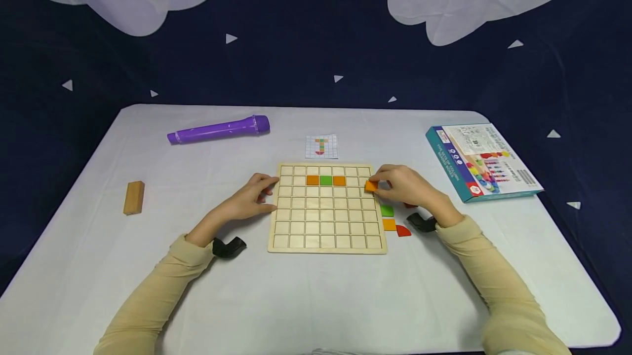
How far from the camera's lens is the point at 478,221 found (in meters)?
0.48

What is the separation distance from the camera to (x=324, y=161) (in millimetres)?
548

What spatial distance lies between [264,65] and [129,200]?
1.390ft

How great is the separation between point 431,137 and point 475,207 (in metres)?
0.21

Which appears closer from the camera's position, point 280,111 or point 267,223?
point 267,223

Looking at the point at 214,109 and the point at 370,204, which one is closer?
the point at 370,204

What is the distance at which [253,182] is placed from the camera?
0.45 m

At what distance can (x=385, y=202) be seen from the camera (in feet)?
1.61

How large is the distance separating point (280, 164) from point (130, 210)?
0.30 metres

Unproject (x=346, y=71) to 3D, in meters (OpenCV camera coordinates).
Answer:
(0.078, -0.291, 0.572)

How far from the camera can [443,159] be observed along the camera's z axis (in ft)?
1.80

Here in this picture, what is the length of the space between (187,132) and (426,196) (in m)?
0.52

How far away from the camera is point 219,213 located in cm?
38.4

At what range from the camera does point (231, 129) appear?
550mm

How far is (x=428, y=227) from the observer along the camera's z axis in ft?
1.37

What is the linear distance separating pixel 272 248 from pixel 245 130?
0.31 meters

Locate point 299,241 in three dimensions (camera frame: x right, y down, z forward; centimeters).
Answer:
(-2.9, 13.1, 43.4)

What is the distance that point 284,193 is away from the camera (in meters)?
0.49

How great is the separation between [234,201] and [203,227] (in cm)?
6.4

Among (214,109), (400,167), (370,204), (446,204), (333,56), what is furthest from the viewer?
(214,109)

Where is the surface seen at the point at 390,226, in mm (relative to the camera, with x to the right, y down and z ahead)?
(151, 107, 461)

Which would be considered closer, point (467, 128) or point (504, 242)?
point (504, 242)

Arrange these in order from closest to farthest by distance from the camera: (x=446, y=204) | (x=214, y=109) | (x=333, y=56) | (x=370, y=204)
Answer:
1. (x=446, y=204)
2. (x=370, y=204)
3. (x=333, y=56)
4. (x=214, y=109)
